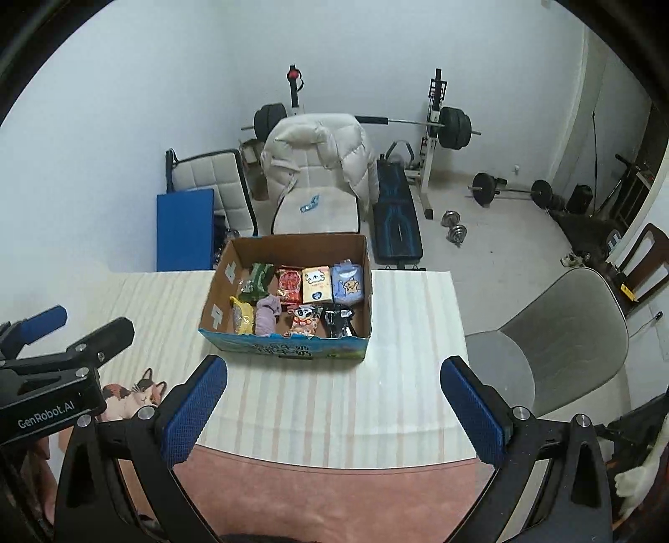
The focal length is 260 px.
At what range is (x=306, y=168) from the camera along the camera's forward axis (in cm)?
130.2

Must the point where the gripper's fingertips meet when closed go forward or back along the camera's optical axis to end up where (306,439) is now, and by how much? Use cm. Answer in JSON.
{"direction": "forward", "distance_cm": 29.9}

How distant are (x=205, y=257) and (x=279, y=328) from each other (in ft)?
2.187

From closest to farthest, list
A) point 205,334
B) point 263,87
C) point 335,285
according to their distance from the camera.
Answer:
point 205,334 → point 335,285 → point 263,87

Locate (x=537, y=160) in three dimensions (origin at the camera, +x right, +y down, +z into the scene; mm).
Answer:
(1959, -1168, 1666)

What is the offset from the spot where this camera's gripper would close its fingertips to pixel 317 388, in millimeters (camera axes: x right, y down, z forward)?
(-30, 176, 362)

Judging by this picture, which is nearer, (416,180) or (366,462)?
(366,462)

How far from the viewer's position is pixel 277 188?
4.504 feet

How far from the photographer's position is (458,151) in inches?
72.19

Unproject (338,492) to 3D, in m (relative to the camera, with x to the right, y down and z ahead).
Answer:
(0.012, 0.385, 0.359)

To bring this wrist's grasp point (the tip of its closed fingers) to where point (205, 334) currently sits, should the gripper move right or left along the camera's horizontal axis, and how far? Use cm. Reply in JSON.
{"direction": "left", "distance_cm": 25.3}

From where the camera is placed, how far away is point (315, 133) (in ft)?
3.728

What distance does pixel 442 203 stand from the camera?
6.203ft

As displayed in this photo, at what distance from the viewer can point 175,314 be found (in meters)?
0.608

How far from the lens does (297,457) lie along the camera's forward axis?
40.7 cm

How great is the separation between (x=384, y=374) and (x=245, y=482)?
1.194ft

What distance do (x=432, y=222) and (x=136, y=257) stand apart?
1.835m

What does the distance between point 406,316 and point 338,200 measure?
898 millimetres

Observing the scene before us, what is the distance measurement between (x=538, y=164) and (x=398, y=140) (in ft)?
4.790

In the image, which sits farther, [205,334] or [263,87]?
[263,87]

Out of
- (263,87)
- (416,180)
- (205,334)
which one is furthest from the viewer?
(416,180)

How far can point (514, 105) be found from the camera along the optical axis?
133.0cm

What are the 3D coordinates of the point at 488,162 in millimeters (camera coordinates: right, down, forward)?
(1419, -1088, 1848)

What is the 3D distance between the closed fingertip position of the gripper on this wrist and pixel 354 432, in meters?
0.395

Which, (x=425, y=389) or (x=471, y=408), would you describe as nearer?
(x=471, y=408)

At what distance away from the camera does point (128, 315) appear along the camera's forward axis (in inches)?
24.07

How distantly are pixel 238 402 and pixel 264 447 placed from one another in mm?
111
